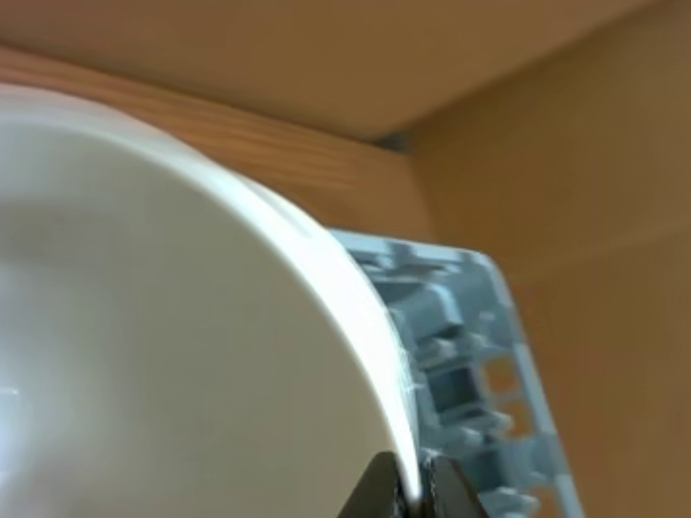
<question>Tell me how far into the scene point (16, 84) sits, measured from the camera.
Options: 7.4 in | 12.4 in | 20.9 in</question>
<answer>12.4 in</answer>
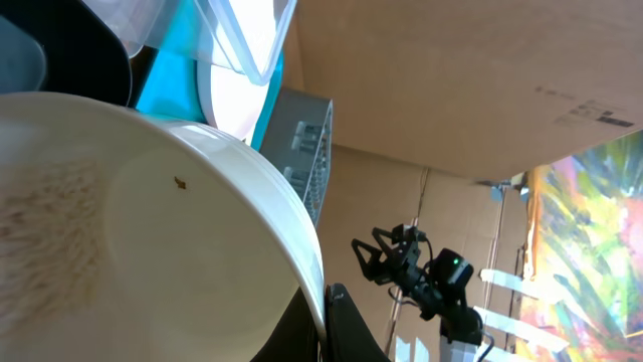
<question>Tell me how far into the scene point (391, 252) sits, measured from the camera.
Options: 24.0 in | 3.5 in | 6.6 in | 12.6 in</question>
<answer>24.0 in</answer>
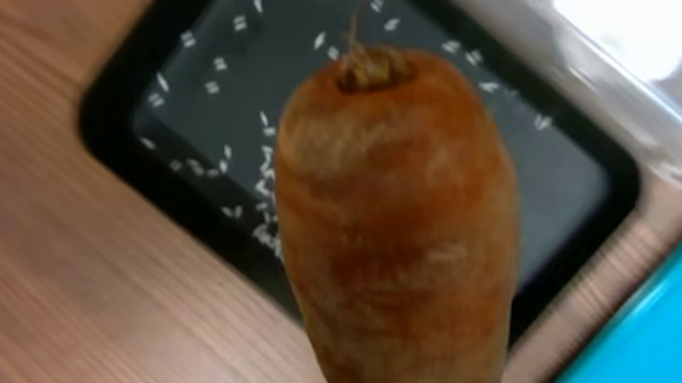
<question>Tell me how far into the scene point (439, 347) sits, measured from the camera.
Options: 1.6 in | 2.7 in</question>
<answer>2.7 in</answer>
